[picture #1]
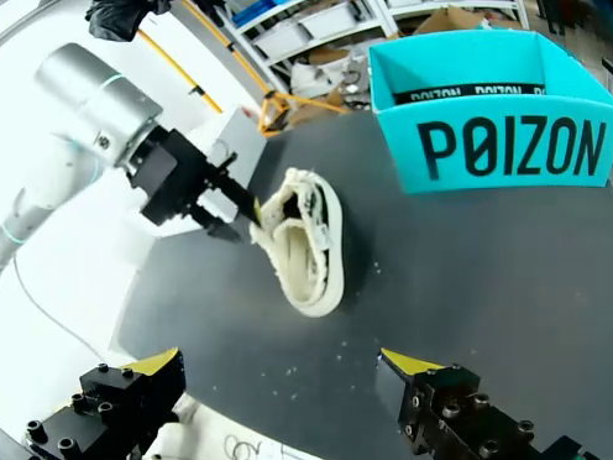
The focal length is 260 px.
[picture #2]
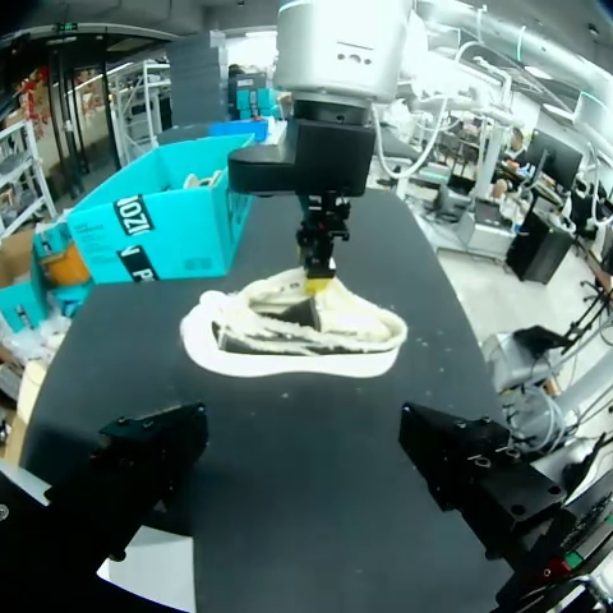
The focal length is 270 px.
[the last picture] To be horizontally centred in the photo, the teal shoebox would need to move right.
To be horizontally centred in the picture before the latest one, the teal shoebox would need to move left.
